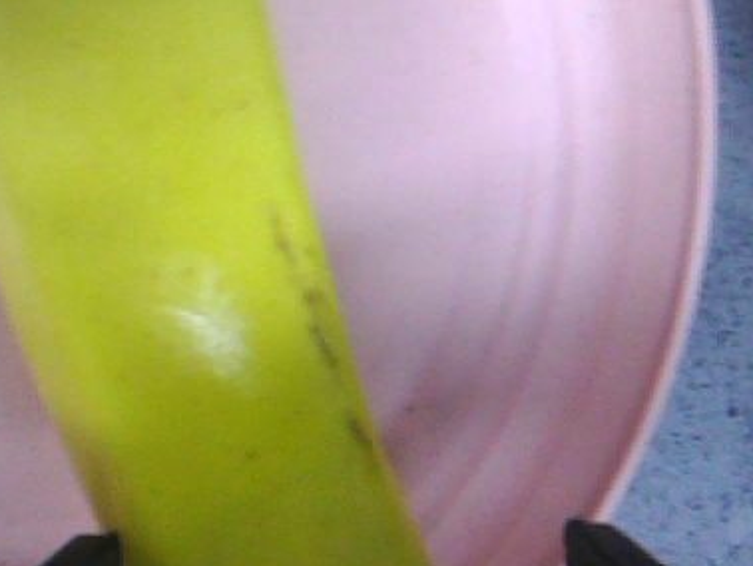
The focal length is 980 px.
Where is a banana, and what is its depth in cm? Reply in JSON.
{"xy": [98, 66], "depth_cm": 10.5}
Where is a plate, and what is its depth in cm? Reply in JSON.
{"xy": [502, 90], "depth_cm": 16.6}
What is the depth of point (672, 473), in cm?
20.3
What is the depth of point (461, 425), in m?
0.171
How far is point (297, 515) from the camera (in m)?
0.115
